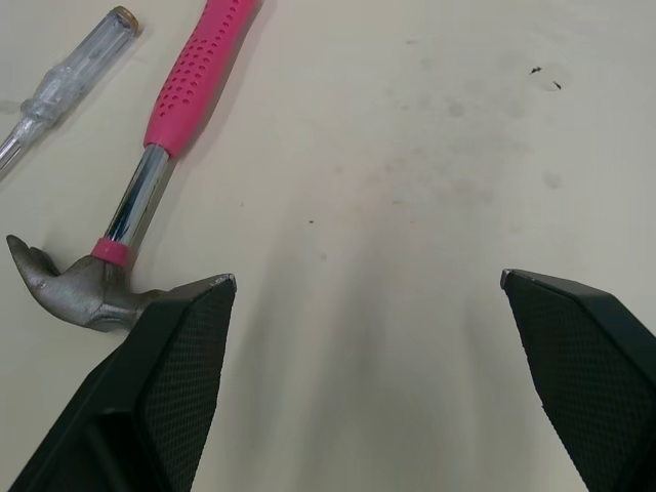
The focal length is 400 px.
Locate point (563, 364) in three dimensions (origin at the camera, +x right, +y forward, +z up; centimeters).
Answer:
(4.5, 7.7, -2.3)

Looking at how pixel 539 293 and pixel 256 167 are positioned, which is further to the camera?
pixel 256 167

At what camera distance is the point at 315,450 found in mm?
128

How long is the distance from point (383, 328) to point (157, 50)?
179mm

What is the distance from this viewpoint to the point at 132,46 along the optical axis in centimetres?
20.5

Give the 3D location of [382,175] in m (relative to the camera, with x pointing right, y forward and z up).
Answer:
(0.021, 0.166, 0.029)

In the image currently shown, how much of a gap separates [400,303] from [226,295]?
0.070m

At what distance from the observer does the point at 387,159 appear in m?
0.168

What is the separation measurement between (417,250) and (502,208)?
0.124 feet

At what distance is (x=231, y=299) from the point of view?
3.91 inches

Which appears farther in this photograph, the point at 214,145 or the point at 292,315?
the point at 214,145

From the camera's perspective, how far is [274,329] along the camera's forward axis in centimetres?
14.5

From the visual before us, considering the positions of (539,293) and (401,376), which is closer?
(539,293)

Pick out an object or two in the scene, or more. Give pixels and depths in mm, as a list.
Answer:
- hammer [154, 154]: 164 mm

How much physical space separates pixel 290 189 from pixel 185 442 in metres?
0.114

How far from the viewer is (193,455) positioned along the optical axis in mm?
72

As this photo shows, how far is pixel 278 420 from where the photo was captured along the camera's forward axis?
0.133m

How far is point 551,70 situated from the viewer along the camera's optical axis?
0.179 metres
